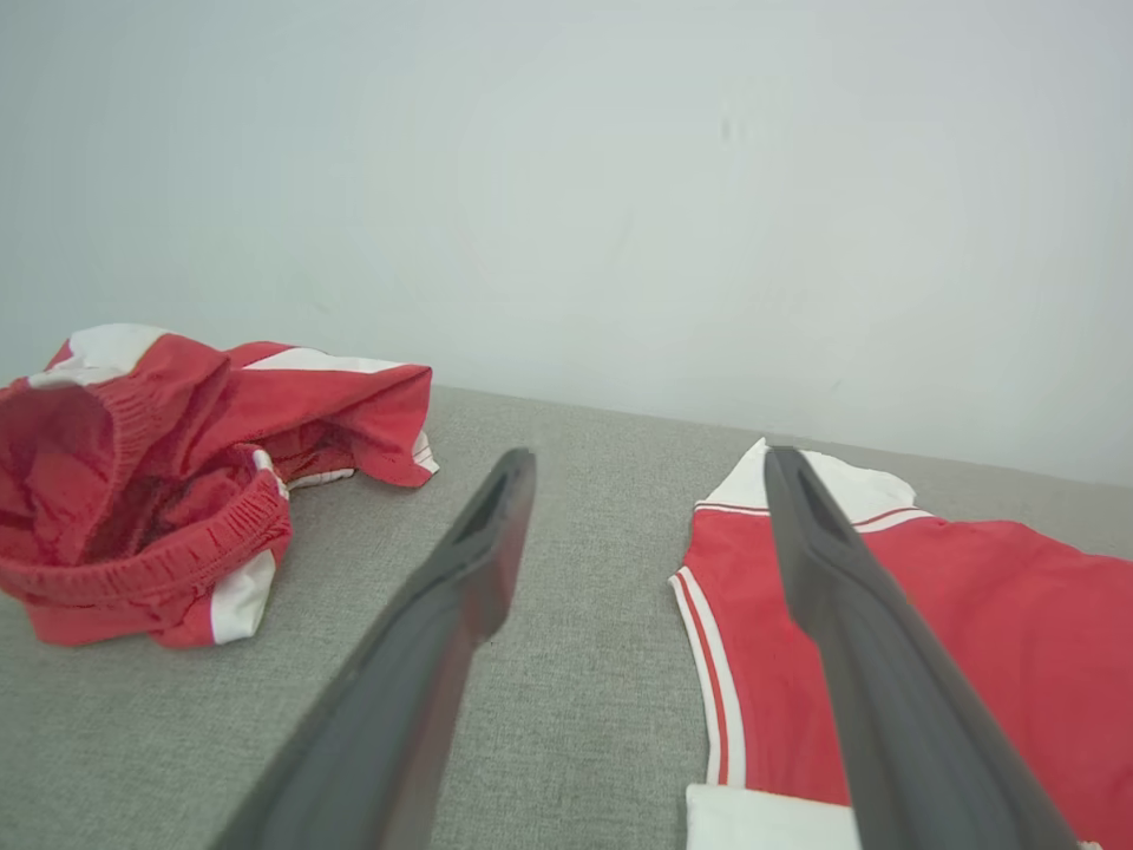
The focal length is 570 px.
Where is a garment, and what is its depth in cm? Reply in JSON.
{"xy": [119, 470], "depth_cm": 20.4}
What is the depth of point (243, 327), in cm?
60.0
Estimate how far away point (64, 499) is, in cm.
20.9
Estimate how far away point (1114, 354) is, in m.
0.648
